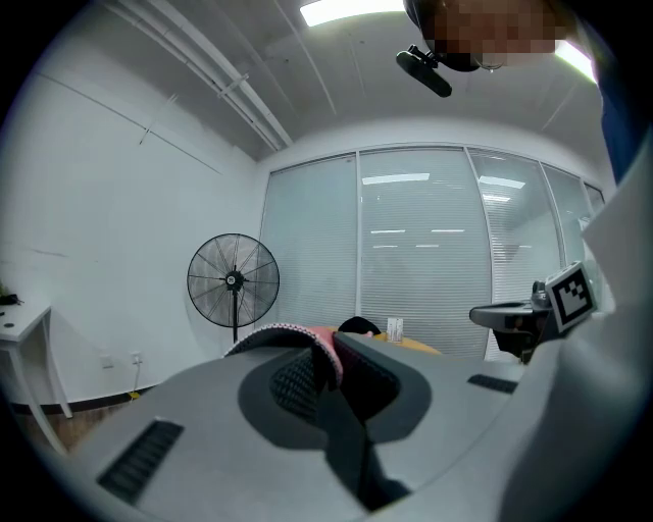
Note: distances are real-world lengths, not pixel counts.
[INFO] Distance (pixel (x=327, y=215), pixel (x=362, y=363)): 1.33 m.
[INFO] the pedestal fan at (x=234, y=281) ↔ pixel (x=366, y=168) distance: 1.49 m.
